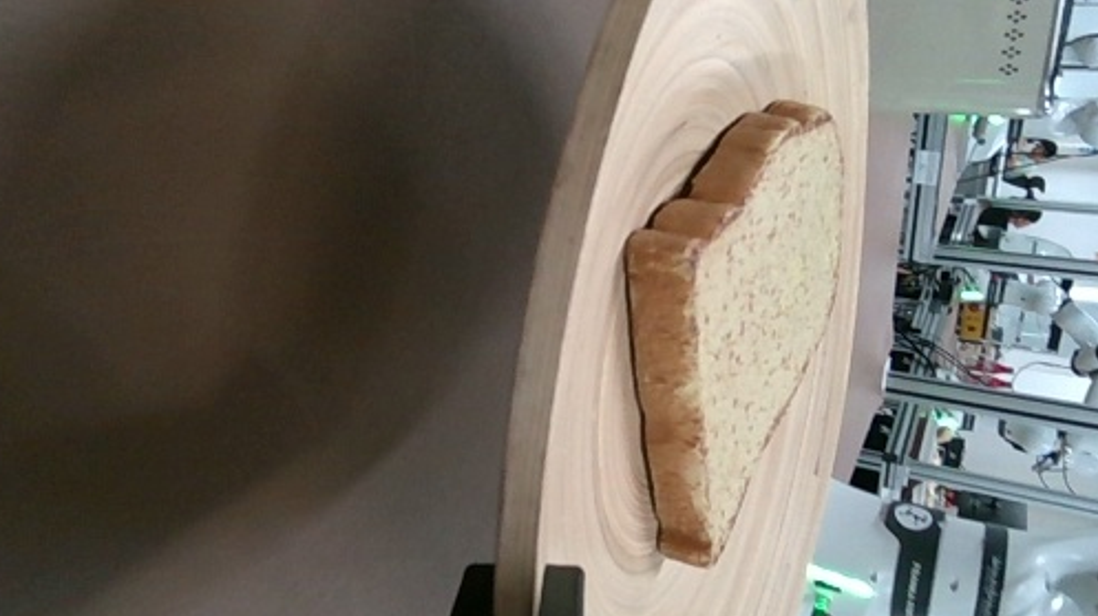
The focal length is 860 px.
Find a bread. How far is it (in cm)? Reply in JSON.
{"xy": [732, 266], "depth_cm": 21.3}
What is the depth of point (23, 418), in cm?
15.7
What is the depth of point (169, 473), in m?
0.19
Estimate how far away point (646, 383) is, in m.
0.21
